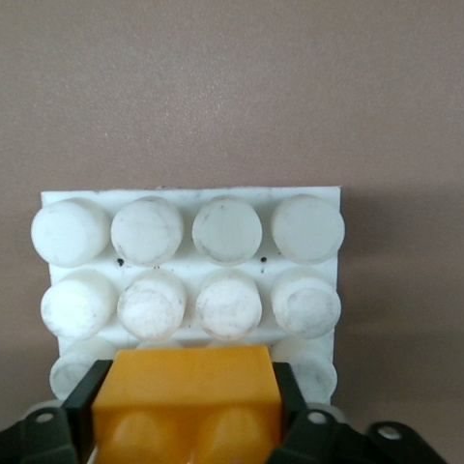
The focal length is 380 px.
I want to know the distance between the gripper fingertips and the yellow block at (187, 405).
a: 1.2 inches
b: 2.0 inches

b

